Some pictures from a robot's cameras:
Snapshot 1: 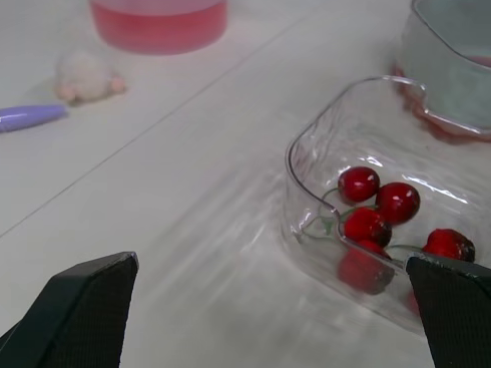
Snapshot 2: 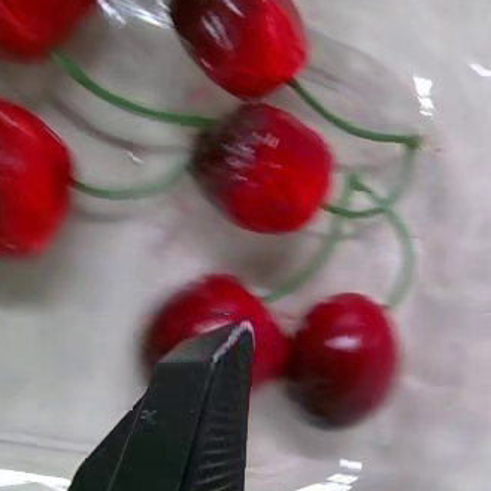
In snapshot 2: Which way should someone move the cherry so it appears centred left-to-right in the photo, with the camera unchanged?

left

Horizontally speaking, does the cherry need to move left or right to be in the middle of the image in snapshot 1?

left

